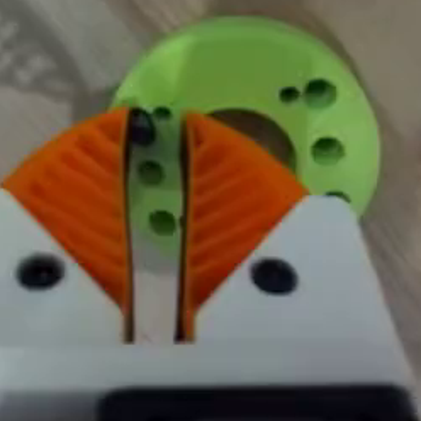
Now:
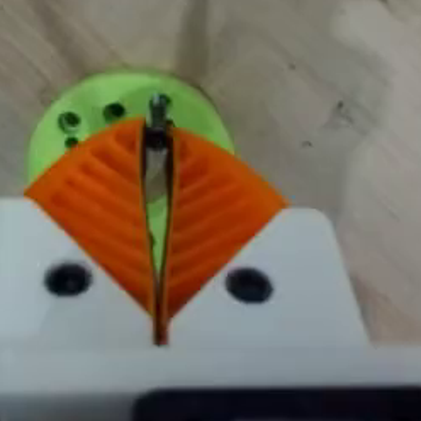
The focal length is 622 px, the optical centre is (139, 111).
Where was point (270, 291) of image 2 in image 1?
on the gripper
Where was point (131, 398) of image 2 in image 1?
on the gripper
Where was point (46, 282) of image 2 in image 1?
on the gripper
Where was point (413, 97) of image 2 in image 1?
out of view
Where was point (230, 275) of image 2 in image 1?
on the gripper
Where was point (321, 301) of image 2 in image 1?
on the gripper
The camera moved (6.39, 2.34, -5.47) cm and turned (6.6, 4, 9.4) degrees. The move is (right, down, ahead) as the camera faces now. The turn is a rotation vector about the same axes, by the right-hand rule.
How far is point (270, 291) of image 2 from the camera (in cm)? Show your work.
In image 1: it moves with the camera, so can't triangulate
Depth: about 11.3 cm
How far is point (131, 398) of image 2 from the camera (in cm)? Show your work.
In image 1: it moves with the camera, so can't triangulate
Depth: about 9.0 cm
